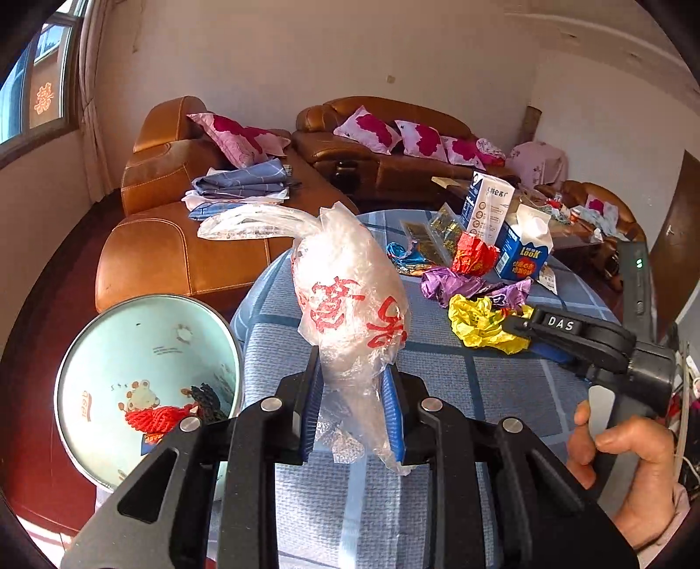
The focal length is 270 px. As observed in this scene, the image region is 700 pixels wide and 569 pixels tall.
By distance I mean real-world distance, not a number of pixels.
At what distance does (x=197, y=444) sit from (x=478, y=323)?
0.235 m

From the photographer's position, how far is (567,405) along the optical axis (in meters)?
0.194

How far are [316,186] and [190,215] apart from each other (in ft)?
1.779

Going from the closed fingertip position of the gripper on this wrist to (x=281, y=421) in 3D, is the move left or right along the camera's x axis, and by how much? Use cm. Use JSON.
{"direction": "left", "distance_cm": 2.1}

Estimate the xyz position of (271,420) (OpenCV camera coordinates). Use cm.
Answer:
(-2.4, 4.0, 7.1)

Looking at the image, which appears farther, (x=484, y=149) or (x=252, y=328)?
(x=484, y=149)

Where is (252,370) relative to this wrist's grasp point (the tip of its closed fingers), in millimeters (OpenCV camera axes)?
(-76, 30, 62)

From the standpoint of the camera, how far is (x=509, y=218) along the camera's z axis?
1.106 feet

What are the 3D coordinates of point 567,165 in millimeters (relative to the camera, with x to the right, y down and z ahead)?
(3080, -1733, 2610)

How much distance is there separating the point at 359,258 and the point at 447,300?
203 mm

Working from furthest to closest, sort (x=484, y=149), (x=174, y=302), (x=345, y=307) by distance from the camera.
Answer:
(x=484, y=149), (x=174, y=302), (x=345, y=307)

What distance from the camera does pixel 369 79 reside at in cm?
209.1

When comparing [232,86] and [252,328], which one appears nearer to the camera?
[252,328]

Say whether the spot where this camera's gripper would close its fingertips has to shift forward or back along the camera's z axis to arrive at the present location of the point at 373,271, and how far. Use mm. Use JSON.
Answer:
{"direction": "back", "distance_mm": 21}

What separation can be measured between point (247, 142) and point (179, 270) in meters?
0.901

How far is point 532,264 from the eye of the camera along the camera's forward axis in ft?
1.120

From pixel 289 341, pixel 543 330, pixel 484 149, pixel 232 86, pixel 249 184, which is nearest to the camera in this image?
pixel 543 330

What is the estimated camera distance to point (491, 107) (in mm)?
2649

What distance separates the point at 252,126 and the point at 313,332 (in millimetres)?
2575

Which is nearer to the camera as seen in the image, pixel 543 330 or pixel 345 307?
pixel 345 307

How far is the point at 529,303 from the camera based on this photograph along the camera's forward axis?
31.6cm

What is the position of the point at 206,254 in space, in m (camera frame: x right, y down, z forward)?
(-0.424, -0.096, 0.711)

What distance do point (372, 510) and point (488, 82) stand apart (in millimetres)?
3989

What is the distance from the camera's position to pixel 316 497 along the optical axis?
125 millimetres

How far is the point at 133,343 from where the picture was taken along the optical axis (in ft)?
0.816

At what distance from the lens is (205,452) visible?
5.9 cm

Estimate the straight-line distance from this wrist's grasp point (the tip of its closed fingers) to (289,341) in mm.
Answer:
100
